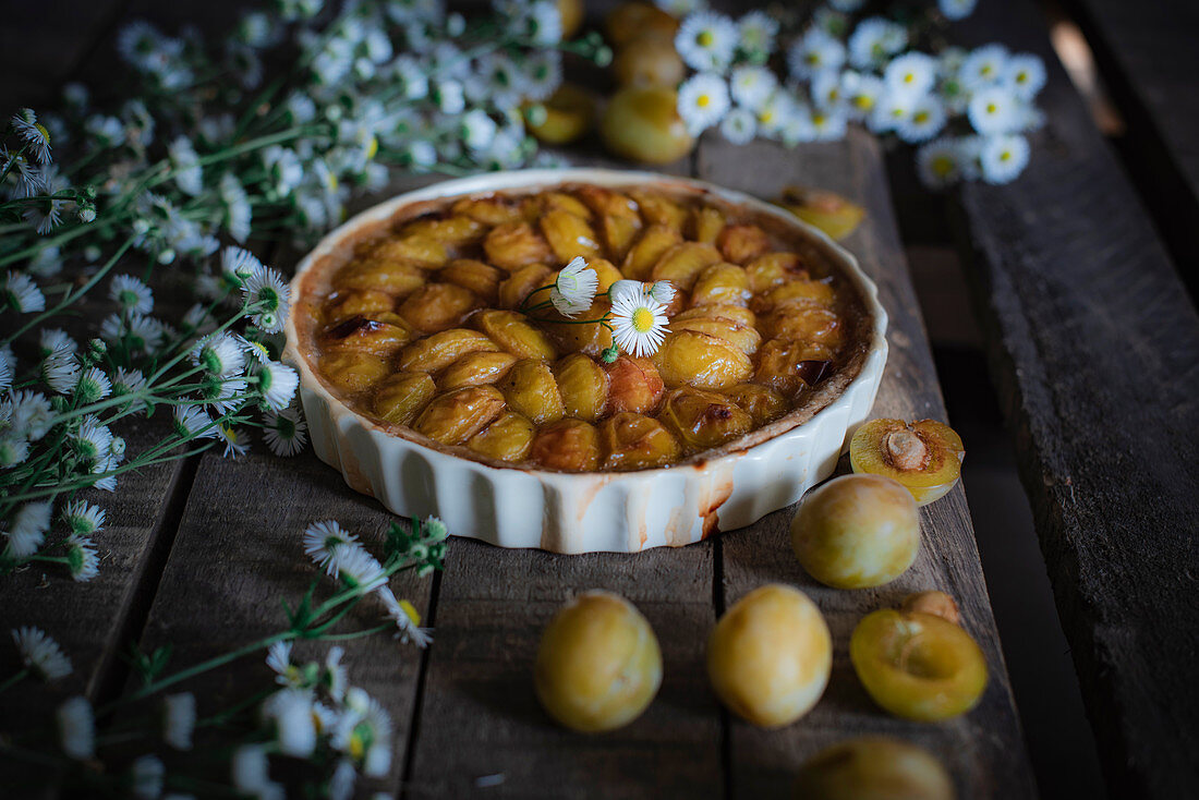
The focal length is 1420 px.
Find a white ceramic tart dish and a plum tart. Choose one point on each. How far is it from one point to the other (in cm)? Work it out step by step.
White ceramic tart dish: pixel (588, 494), depth: about 54.7 cm
Plum tart: pixel (570, 385), depth: about 58.1 cm
Difference across the image: about 4.3 cm
Depth difference = 58.1 - 54.7 = 3.4 cm
Distance = sqrt(difference across the image^2 + depth difference^2) = sqrt(4.3^2 + 3.4^2) = 5.5 cm
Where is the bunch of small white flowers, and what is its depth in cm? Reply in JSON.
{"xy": [620, 314], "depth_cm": 57.7}
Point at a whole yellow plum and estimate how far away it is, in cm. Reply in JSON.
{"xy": [597, 664], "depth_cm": 48.9}
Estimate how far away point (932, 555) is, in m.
0.581
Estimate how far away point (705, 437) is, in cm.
56.7
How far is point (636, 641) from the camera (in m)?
0.496
